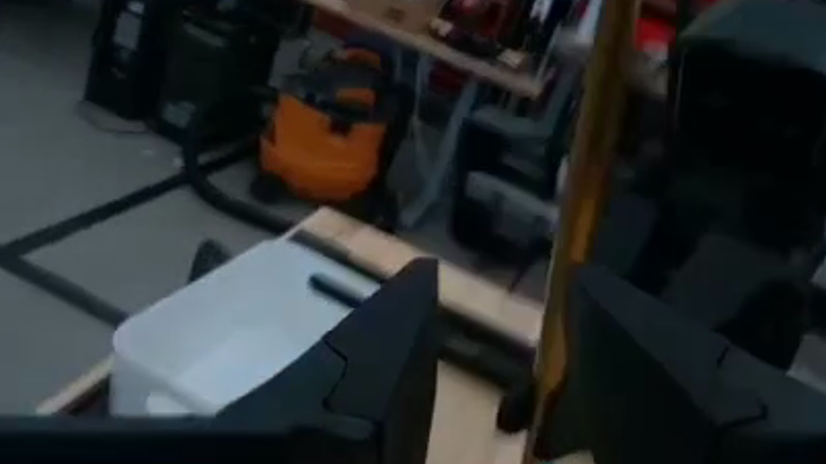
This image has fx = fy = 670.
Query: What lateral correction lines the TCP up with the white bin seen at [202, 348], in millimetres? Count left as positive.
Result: 198
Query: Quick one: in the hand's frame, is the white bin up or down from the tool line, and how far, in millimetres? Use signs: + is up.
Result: -233
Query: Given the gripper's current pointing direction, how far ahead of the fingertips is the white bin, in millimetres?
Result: 329
